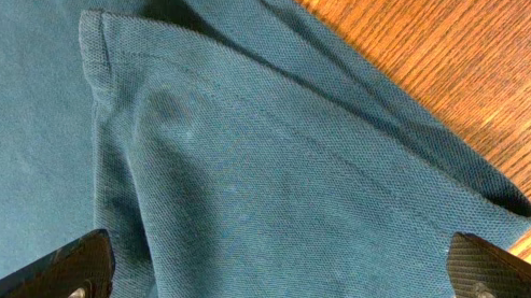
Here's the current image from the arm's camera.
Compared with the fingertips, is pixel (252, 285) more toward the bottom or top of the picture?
Bottom.
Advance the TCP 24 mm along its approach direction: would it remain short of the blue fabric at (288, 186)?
Yes.
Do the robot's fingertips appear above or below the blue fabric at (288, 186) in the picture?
Below.
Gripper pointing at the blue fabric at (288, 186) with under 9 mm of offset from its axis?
No.
